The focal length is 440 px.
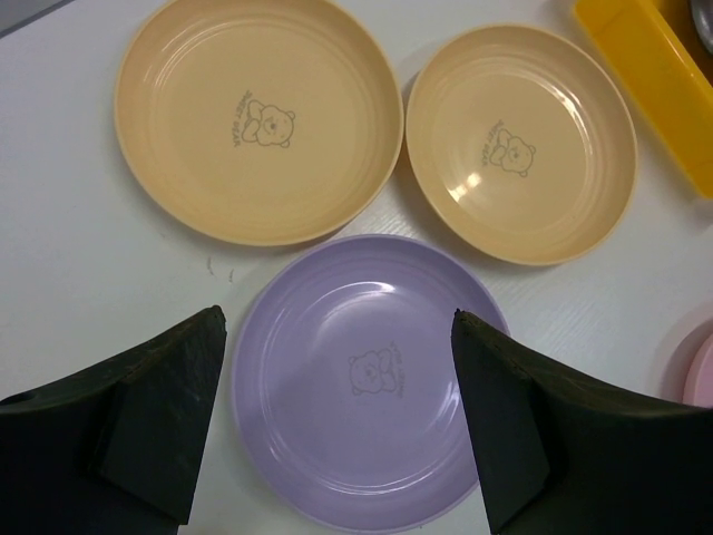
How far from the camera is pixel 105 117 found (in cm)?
30.9

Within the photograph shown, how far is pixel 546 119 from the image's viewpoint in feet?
1.214

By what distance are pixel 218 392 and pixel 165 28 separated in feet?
0.845

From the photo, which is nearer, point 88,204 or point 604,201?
point 88,204

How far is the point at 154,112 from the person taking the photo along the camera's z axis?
12.06 inches

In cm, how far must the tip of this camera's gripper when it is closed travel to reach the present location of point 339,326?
16.8

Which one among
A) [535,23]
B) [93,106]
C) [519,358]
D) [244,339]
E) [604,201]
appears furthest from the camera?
[535,23]

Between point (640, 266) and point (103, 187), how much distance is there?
16.92 inches

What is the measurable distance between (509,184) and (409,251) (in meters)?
0.109

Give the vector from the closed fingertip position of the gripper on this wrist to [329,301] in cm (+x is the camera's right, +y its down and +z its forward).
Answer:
(-1.6, 0.6, 16.6)

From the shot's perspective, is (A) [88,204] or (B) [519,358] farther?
(A) [88,204]

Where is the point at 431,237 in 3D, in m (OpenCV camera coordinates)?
(0.055, -0.023, 0.341)

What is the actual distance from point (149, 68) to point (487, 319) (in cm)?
30.1

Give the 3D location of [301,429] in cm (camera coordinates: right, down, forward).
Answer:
(-4.1, 11.2, 30.3)

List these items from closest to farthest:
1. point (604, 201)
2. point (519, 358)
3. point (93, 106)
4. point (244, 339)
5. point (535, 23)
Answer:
point (519, 358)
point (244, 339)
point (93, 106)
point (604, 201)
point (535, 23)

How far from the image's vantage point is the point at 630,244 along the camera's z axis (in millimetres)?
374

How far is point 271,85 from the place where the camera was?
328mm

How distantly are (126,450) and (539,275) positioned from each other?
1.090ft

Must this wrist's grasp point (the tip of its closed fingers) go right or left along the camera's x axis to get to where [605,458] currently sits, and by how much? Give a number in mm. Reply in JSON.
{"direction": "right", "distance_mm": 40}

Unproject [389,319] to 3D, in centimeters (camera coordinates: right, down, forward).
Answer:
(2.1, 3.8, 32.3)

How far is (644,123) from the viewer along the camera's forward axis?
0.394 metres

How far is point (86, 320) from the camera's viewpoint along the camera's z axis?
0.948ft

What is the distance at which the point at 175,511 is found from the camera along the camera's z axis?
0.348 ft

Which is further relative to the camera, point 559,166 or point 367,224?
point 559,166

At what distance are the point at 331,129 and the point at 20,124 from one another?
21.5cm

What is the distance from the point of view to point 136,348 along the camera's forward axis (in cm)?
10.5

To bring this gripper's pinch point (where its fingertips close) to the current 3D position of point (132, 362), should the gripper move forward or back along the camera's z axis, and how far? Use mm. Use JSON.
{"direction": "back", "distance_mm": 54}
